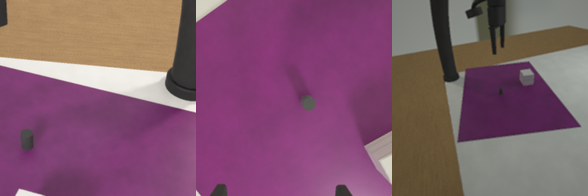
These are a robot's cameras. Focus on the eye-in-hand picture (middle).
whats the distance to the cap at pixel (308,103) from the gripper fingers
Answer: 7.4in
